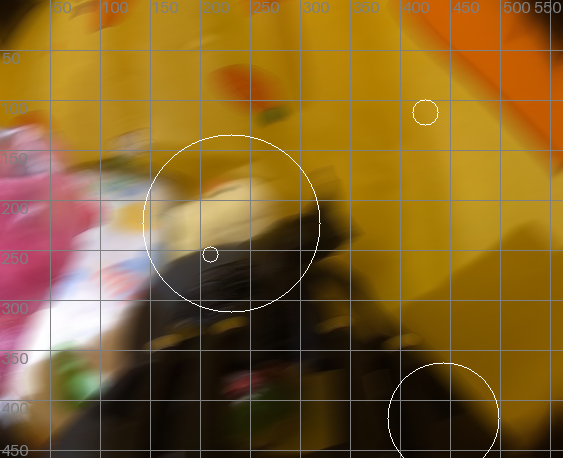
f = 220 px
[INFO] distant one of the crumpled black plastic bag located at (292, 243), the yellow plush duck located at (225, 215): The yellow plush duck
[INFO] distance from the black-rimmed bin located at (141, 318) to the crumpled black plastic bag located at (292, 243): 11.2 cm
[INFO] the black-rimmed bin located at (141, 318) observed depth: 11.6 cm
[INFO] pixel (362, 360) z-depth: 5.8 cm
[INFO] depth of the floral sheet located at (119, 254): 23.9 cm
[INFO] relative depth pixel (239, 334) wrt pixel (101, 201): -22.0 cm
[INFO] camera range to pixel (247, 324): 8.0 cm
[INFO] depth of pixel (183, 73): 30.4 cm
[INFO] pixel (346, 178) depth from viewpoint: 19.2 cm
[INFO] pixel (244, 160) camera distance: 45.9 cm
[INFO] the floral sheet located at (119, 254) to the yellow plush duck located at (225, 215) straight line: 17.0 cm
